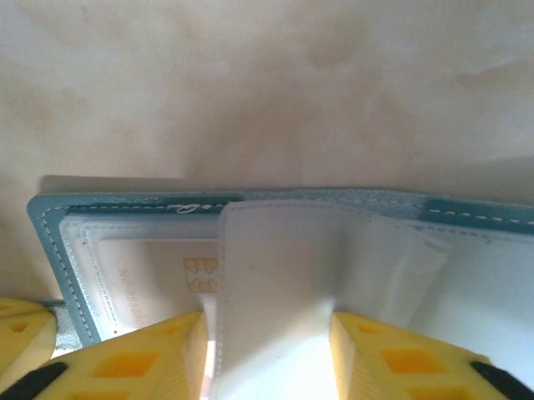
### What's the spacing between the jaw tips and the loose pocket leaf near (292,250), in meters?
around 0.025 meters

